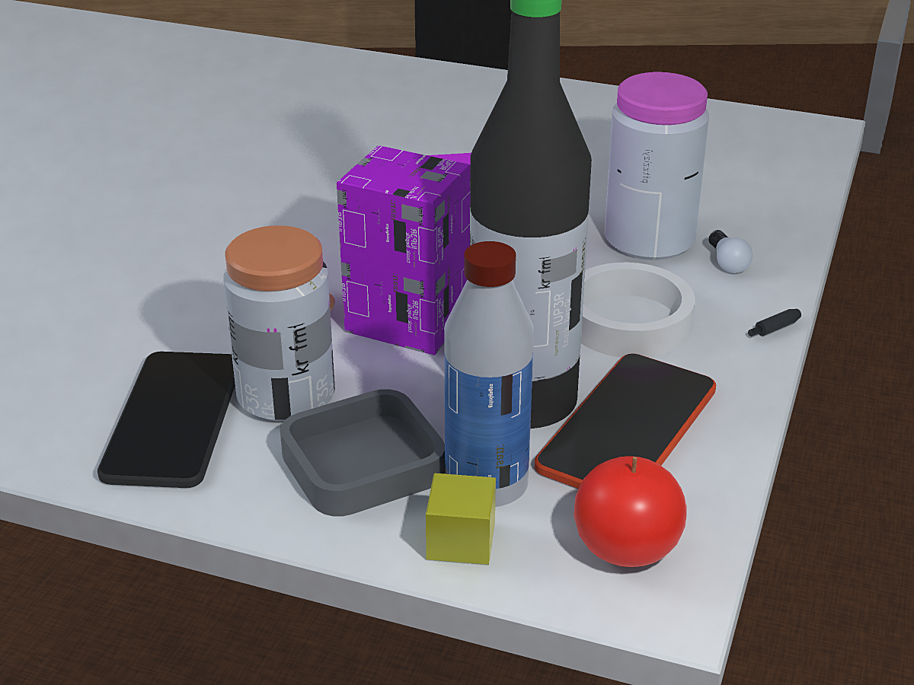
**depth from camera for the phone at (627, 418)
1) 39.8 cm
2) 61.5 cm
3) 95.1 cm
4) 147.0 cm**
3

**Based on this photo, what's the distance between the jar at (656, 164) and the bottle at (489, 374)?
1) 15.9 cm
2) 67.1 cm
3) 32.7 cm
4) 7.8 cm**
3

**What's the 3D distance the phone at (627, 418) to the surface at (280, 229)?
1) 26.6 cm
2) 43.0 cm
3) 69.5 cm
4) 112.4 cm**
1

